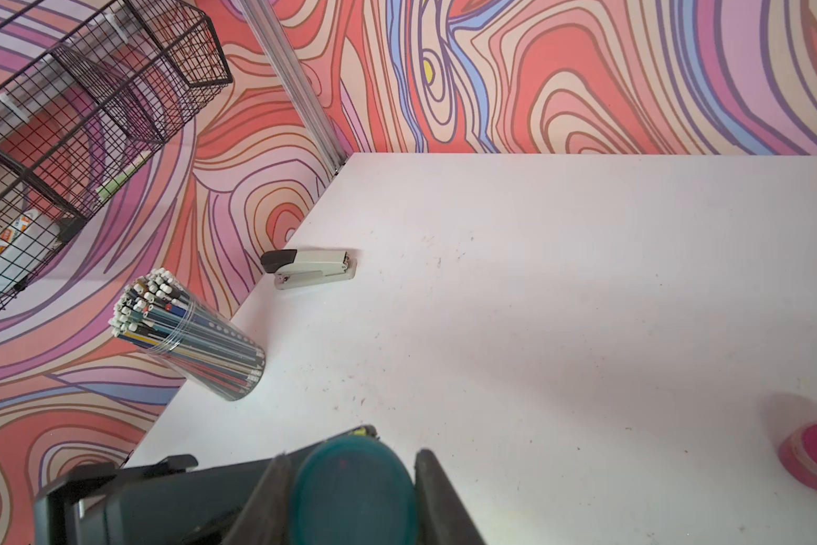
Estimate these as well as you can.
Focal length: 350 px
How far is the teal lid displaced sideways from the gripper fingers?
Left: 0.001 m.
distance from camera to the teal lid?
0.084 m.
